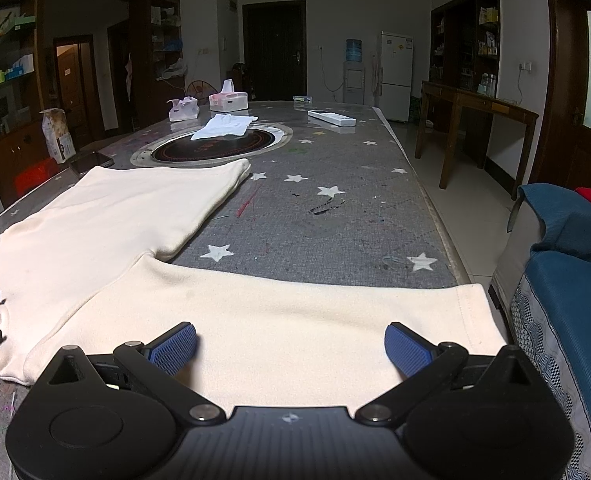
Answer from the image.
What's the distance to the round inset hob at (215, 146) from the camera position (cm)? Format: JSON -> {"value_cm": 50.2}
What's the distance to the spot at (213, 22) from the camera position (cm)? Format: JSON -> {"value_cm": 324.6}
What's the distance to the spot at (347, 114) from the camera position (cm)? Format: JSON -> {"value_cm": 76.1}
